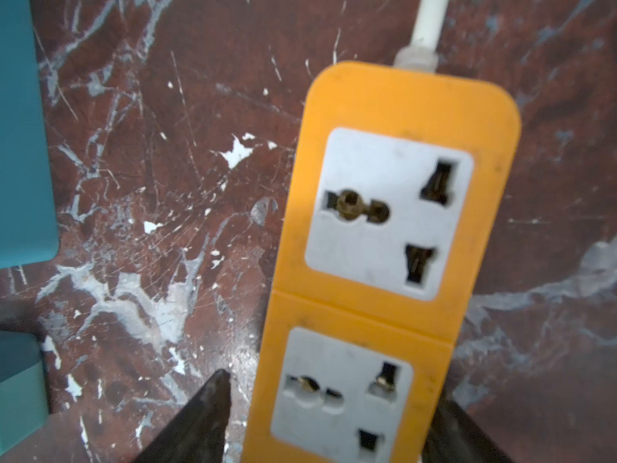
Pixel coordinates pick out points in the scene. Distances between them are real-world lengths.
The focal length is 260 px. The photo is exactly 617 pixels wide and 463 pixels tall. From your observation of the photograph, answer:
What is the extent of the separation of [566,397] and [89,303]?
0.658ft

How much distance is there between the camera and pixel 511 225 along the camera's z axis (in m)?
0.084

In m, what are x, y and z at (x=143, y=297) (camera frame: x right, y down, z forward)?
(-0.075, 0.028, 0.122)

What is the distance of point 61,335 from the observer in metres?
0.137

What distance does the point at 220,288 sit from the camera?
0.112 metres

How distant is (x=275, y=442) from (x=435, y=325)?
2.26 inches

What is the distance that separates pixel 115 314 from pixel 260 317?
7.3 cm

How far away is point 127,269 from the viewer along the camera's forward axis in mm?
122

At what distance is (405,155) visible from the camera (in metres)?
0.060

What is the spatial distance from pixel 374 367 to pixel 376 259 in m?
0.027

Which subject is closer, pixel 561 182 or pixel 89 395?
pixel 561 182

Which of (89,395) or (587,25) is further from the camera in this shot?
(89,395)

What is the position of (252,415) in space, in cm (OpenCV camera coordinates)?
(-1.7, 5.2, 7.9)

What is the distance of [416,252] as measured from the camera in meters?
0.065

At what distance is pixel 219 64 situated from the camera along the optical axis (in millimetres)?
101

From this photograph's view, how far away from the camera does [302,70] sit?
94 mm

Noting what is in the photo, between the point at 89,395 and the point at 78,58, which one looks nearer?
the point at 78,58
